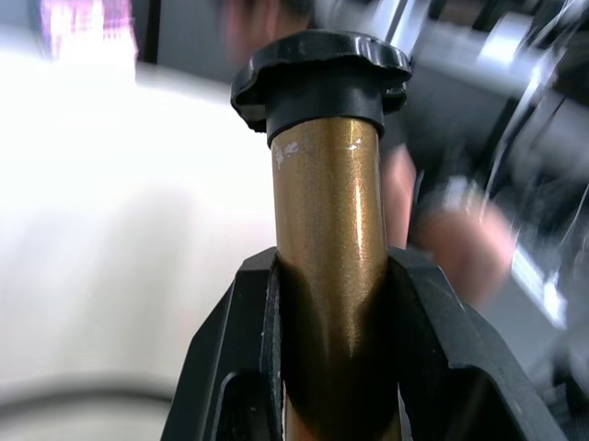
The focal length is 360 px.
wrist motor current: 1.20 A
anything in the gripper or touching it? Yes, a shiny gold-brown cylinder with a black ridged cap is between the fingers.
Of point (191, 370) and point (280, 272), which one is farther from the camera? Point (280, 272).
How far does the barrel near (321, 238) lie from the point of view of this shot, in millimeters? About 78 millimetres.
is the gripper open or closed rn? It's partly closed, with the fingers kept apart by what's between them.
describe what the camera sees Two black gripper fingers hold an upright gold-brown cylinder with a black cap, in front of a blurry background with a white surface on the left and grey clutter on the right.
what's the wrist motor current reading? The wrist motor current is 1.20 A.
